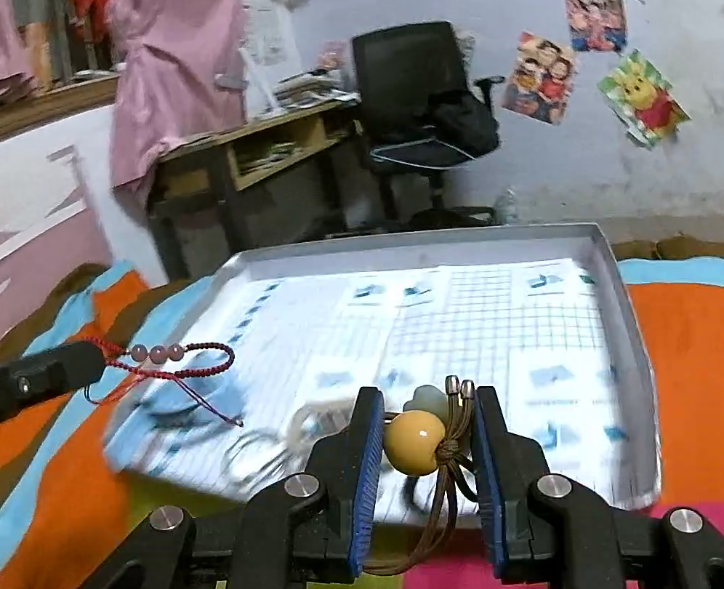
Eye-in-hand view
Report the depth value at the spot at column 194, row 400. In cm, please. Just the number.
27.6
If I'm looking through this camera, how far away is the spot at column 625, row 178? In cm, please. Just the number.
171.0
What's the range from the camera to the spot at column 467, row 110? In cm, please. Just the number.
142.2
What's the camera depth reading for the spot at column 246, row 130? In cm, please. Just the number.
110.1
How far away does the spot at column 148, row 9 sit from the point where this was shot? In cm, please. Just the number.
114.2
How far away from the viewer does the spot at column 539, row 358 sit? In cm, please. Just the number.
26.8
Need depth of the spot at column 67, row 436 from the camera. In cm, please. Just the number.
41.9
